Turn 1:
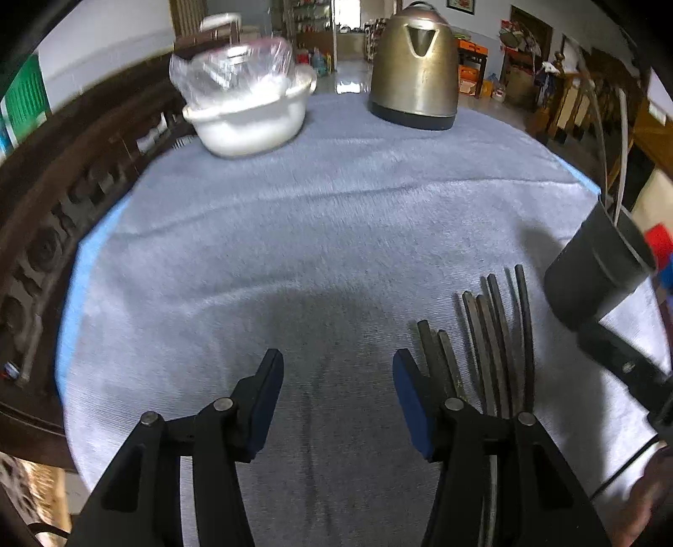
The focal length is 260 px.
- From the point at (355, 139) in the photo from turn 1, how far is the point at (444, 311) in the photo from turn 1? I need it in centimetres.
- approximately 26.2 centimetres
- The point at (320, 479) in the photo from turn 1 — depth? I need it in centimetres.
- approximately 11.7 centimetres
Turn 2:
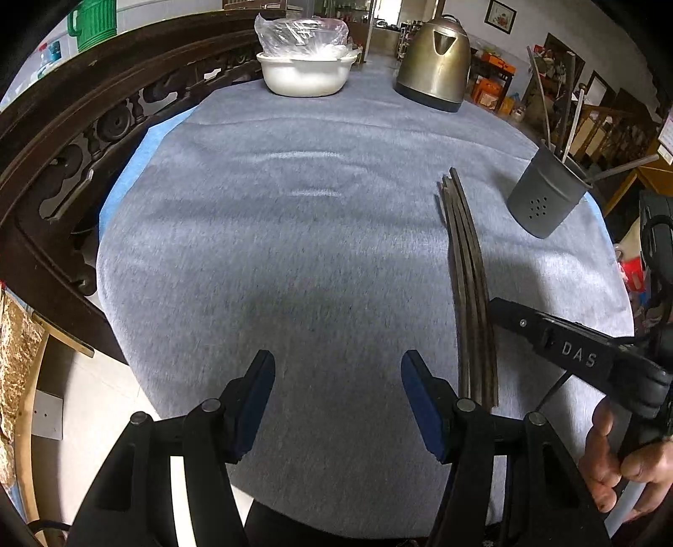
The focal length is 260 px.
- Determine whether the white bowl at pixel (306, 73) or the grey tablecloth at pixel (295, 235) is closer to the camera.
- the grey tablecloth
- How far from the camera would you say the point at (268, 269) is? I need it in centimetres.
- approximately 17.8 centimetres
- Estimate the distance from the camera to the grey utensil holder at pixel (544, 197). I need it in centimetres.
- approximately 19.9 centimetres
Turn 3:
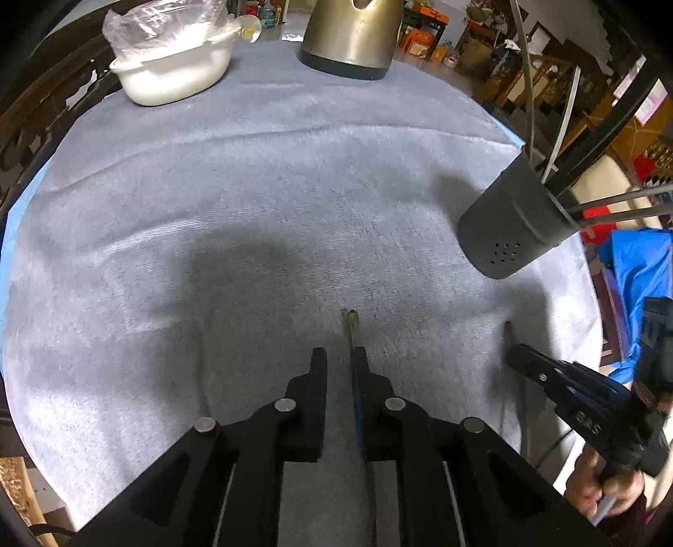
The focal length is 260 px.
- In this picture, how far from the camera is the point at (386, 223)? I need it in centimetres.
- approximately 19.4 centimetres
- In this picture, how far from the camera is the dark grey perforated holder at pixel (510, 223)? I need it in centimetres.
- approximately 14.9 centimetres
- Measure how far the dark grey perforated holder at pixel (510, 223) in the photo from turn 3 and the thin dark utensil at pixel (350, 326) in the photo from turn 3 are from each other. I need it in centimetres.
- approximately 13.5 centimetres
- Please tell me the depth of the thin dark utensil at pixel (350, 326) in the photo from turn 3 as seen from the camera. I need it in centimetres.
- approximately 15.7 centimetres
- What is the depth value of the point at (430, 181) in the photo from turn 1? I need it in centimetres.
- approximately 25.3 centimetres
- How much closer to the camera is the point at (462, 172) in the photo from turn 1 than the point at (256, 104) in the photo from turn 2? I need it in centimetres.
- 6.1 centimetres
